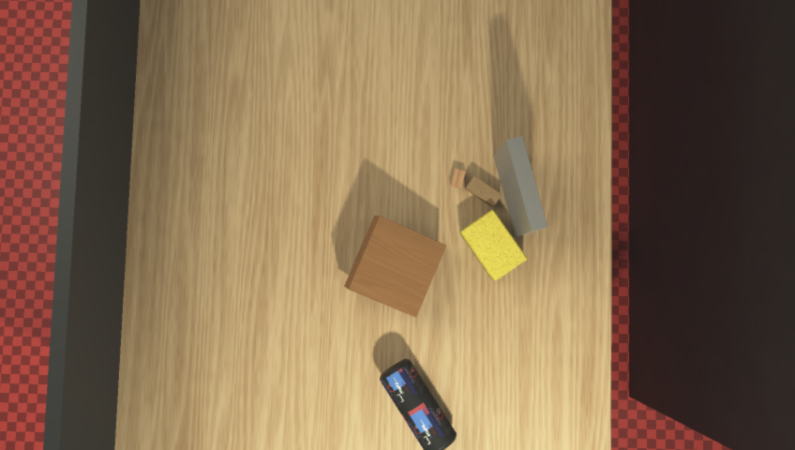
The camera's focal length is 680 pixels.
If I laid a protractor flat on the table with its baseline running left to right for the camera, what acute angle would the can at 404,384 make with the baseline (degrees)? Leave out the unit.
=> 57
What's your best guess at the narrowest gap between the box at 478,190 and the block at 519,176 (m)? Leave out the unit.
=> 0.005
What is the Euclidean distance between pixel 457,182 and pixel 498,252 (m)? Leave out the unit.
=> 0.125
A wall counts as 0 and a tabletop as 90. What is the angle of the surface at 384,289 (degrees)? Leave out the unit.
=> 78
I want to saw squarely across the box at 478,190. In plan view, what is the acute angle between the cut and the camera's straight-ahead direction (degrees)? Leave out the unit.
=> 35
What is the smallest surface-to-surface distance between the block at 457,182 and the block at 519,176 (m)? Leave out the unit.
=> 0.048
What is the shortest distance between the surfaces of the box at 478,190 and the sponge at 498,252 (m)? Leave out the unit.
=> 0.007
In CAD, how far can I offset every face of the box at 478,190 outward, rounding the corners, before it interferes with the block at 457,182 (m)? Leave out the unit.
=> 0.006
